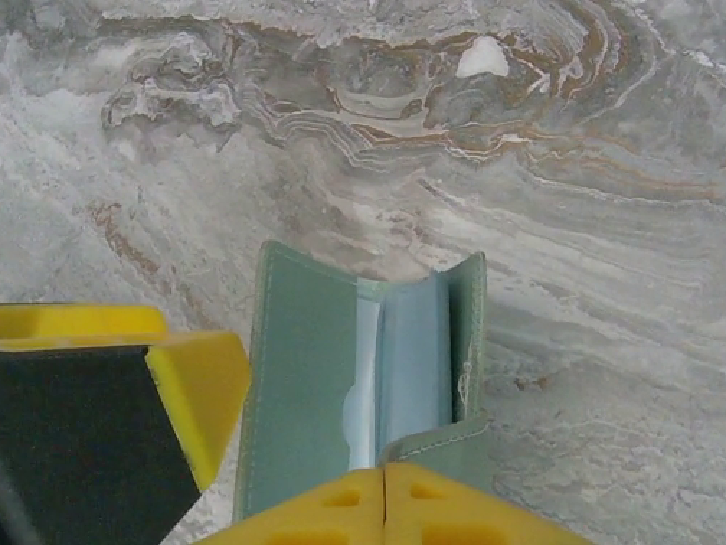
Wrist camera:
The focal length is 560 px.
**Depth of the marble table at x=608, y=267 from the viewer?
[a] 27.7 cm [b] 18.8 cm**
b

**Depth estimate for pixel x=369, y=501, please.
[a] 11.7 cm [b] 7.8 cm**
b

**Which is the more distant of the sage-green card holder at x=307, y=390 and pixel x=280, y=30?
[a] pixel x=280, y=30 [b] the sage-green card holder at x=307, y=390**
a

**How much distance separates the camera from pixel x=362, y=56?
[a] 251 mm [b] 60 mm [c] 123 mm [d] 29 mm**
a

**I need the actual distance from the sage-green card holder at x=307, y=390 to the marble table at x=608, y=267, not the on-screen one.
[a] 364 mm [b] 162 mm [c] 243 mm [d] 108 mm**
d

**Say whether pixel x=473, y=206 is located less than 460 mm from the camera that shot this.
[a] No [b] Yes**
b

